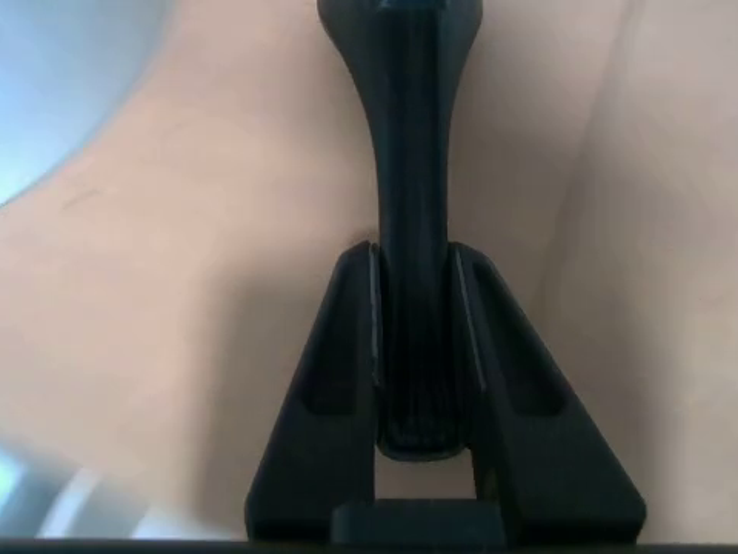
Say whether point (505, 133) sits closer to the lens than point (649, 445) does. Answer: No.
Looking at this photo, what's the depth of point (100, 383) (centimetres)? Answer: 13.4 cm.
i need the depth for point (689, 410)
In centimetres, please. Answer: 13.5 cm.
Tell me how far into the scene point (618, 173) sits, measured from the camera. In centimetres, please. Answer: 15.7 cm.
